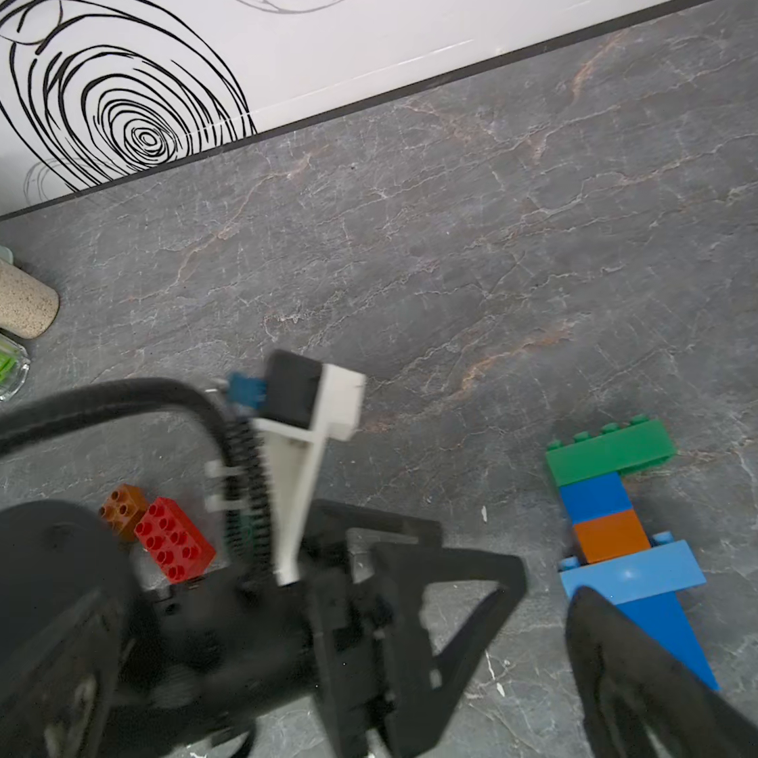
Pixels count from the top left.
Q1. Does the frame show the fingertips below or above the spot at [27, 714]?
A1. The fingertips appear above the spot at [27, 714] in the frame.

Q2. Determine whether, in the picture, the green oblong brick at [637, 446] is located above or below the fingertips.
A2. In the picture, the green oblong brick at [637, 446] is above the fingertips.

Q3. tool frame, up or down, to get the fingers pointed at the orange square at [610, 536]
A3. The gripper should go down.

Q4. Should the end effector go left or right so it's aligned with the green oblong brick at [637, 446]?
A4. Right, I think.

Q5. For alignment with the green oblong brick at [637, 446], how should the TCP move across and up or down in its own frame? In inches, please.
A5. Shift 6.4 in right and 2.7 in down.

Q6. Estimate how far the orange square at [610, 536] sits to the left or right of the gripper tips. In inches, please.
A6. From here, 5.6 in right.

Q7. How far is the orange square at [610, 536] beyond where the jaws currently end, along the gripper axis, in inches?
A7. 4.5 in in the pointing direction.

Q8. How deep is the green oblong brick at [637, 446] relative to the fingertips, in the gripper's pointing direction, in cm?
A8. 14.3 cm or so.

